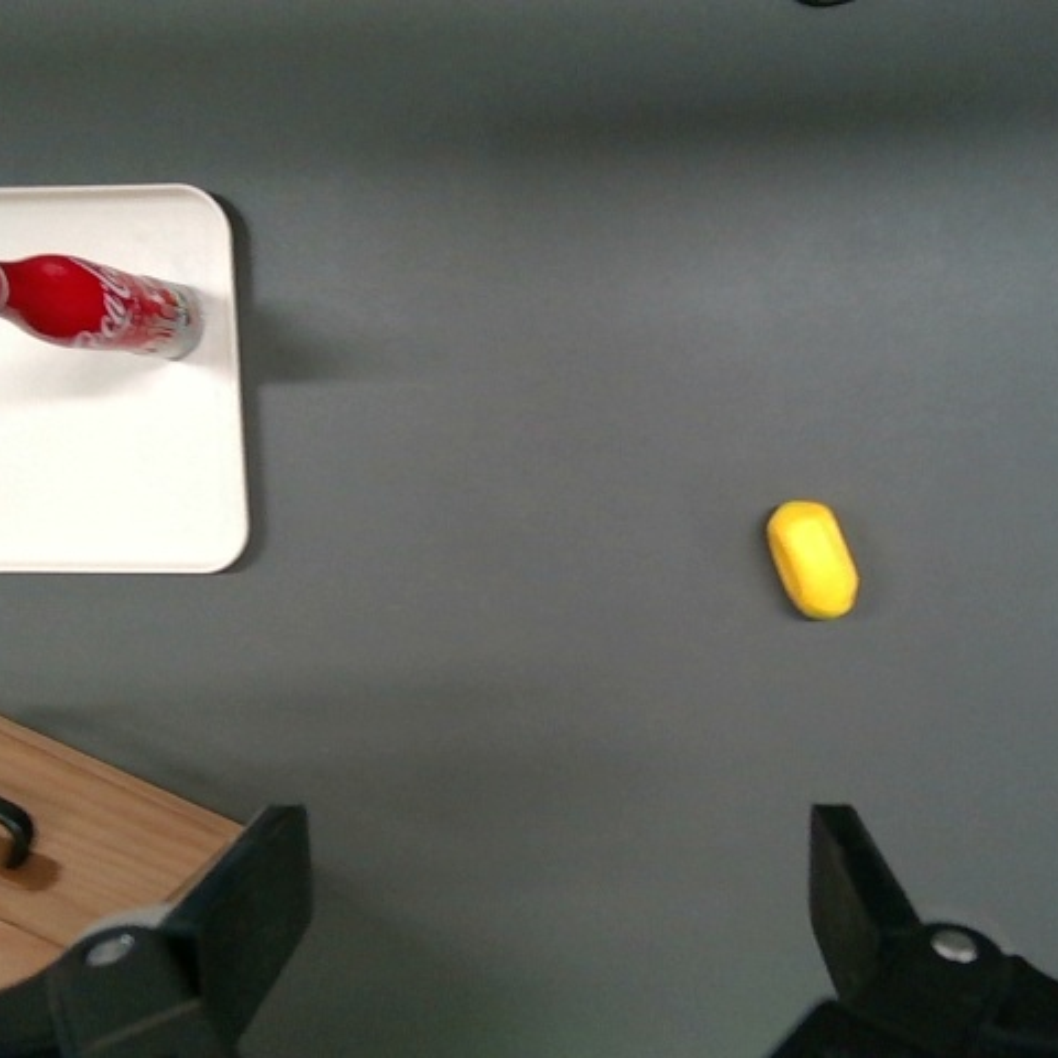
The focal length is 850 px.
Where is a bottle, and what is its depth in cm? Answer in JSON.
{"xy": [71, 303], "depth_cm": 46.6}
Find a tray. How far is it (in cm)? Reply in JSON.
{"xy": [42, 457], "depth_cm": 60.7}
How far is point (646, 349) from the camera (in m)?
0.574
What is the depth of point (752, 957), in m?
0.628
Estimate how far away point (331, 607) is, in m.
0.610
